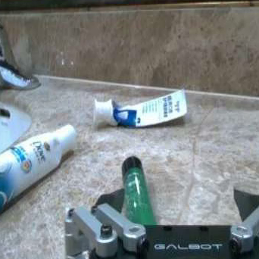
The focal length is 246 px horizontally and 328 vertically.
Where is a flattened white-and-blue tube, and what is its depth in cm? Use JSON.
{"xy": [143, 111], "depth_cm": 41.3}
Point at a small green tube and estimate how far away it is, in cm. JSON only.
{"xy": [136, 190], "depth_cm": 24.2}
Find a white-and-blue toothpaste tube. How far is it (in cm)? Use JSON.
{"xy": [12, 168], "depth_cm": 26.5}
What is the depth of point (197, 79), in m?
0.496
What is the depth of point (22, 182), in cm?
27.4
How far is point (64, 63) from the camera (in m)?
0.623
